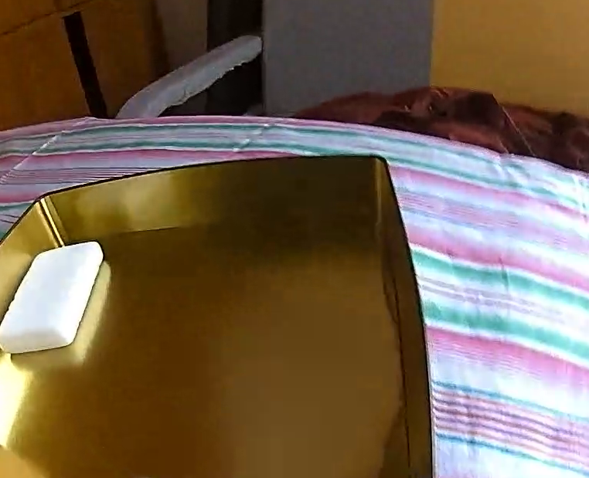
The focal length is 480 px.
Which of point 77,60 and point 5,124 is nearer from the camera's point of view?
point 5,124

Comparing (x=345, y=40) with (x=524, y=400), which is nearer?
(x=524, y=400)

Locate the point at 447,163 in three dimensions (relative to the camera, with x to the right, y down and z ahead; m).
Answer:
(0.141, -0.075, 0.426)

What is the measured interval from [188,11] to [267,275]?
1.334 meters

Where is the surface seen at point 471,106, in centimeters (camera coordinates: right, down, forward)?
(25.1, -20.5, 64.4)

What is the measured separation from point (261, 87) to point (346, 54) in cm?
22.1

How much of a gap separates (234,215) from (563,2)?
808mm

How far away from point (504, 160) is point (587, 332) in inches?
8.96

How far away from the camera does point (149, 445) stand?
0.707 feet

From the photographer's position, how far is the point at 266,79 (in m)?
1.075

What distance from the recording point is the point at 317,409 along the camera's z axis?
0.741ft

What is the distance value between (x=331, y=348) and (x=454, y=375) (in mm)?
69

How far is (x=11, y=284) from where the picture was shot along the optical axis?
12.35 inches

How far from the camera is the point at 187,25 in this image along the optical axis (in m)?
1.391

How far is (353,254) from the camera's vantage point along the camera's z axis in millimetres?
322

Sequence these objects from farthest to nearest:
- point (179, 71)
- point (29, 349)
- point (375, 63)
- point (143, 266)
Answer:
1. point (375, 63)
2. point (179, 71)
3. point (143, 266)
4. point (29, 349)

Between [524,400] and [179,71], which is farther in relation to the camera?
[179,71]

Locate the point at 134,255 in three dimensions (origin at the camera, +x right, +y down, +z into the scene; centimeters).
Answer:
(-12.1, 0.9, 34.9)

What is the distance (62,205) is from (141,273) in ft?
0.341

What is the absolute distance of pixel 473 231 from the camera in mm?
337

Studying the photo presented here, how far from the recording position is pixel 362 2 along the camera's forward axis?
90.7 cm

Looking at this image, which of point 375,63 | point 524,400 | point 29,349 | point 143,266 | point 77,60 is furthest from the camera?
point 77,60

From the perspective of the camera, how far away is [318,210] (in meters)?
0.352
